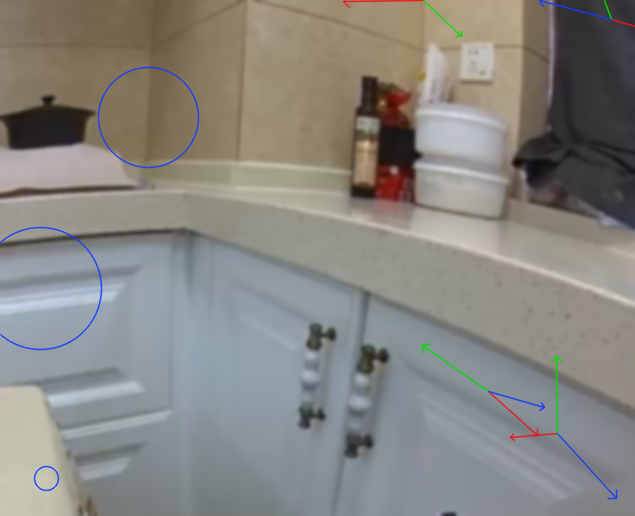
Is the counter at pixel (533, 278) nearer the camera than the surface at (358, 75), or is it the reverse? counter at pixel (533, 278)
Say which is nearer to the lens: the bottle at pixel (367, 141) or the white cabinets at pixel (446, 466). white cabinets
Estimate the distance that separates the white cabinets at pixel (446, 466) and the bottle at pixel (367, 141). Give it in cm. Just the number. 65.3
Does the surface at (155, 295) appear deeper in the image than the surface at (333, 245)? Yes.
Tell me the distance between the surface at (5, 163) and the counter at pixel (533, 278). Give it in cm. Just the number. 80.7
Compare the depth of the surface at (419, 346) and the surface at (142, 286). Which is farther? surface at (142, 286)
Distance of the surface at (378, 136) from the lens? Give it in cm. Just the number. 94.3
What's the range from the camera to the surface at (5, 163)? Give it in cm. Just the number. 75.6
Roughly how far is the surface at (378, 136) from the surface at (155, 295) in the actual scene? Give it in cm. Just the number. 48.7
